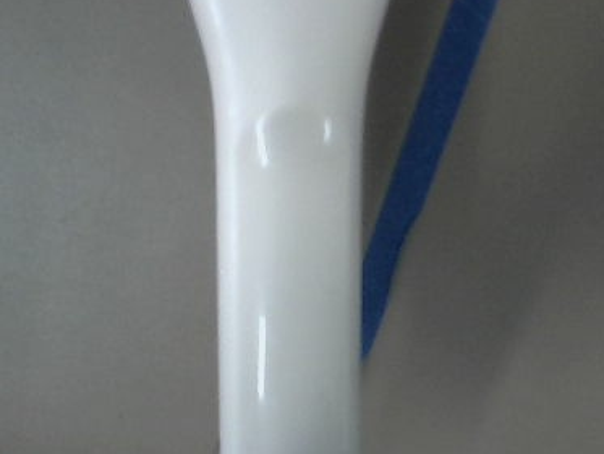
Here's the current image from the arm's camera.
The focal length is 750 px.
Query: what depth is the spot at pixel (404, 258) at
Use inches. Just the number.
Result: 7.7
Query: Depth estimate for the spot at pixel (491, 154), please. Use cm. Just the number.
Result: 18.8
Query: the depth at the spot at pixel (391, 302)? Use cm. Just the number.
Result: 20.0
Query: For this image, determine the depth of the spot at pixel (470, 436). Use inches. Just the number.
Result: 8.4
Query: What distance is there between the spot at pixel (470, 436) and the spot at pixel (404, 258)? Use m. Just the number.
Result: 0.057
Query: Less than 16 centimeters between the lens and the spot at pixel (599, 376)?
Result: No.
